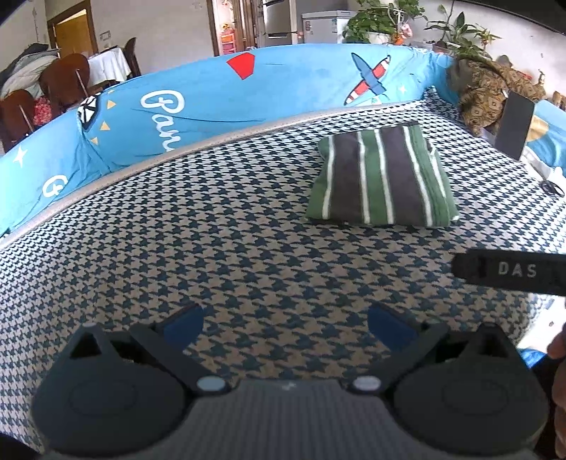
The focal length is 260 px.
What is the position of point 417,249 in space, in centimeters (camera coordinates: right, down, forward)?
(14.1, 0.6, 26.8)

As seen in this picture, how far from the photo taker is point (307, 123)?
519 mm

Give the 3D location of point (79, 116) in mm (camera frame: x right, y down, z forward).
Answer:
(-408, -250, 345)

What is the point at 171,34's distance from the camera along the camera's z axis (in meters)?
2.596

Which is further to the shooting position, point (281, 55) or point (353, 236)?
point (281, 55)

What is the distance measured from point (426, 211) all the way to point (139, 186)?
0.438 metres

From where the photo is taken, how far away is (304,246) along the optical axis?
0.929 ft

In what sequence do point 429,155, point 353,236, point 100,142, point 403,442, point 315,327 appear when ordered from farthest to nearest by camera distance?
point 100,142
point 429,155
point 353,236
point 315,327
point 403,442

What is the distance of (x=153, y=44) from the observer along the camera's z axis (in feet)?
8.308

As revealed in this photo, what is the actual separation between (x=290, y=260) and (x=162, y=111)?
0.403 metres

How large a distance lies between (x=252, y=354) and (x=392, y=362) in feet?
0.531

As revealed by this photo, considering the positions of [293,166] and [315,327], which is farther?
[293,166]

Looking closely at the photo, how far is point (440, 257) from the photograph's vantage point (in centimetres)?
25.6

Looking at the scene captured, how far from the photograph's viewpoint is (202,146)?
0.465m

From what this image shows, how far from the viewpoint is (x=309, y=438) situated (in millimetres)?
42

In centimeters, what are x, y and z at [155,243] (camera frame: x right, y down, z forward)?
(-17.0, -0.2, 30.5)

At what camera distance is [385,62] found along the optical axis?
1.923ft

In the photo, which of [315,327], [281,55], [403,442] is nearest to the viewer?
[403,442]

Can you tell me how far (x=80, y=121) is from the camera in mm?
349

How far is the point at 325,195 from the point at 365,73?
1.669 ft

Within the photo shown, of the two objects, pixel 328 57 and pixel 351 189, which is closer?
pixel 351 189

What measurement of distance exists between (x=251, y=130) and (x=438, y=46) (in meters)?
1.433

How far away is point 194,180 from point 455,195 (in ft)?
1.305
